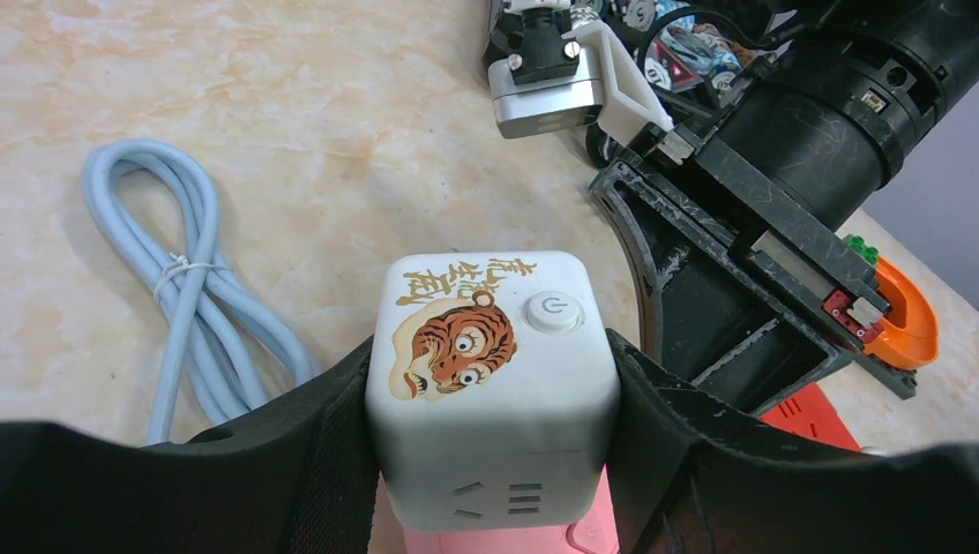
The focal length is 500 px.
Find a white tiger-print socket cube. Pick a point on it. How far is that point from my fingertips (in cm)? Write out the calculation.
Where the fingertips would meet: pixel (497, 342), depth ≈ 14.9 cm
White tiger-print socket cube: pixel (494, 380), depth ≈ 10.6 cm
Forward = object depth - fingertip depth = 10.6 - 14.9 = -4.3 cm
Right of the fingertips ≈ -0.1 cm
Down from the fingertips ≈ 0.3 cm
Straight-line distance = √(forward² + right² + down²) = √((-4.3)² + (-0.1)² + 0.3²) = 4.3 cm
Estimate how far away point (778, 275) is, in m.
0.158
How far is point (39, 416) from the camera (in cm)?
19.1
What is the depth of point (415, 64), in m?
0.415
